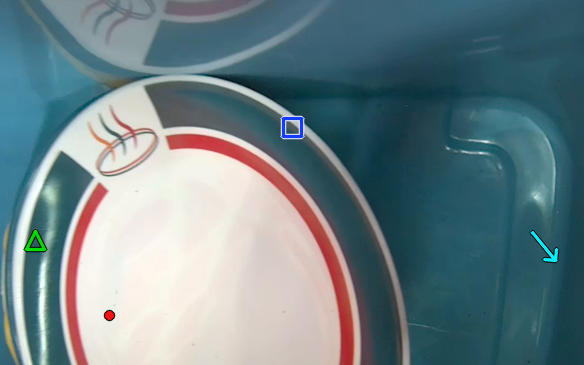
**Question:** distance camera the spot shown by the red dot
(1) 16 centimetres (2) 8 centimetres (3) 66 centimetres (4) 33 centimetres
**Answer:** 1

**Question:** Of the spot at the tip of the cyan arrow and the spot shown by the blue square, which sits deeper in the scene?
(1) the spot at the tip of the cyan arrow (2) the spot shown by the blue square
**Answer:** 1

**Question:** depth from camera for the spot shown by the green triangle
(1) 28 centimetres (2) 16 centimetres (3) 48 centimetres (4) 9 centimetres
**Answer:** 2

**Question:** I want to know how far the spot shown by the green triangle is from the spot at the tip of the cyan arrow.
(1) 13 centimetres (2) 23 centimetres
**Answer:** 2

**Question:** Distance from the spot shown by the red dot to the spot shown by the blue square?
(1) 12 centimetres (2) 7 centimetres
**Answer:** 1

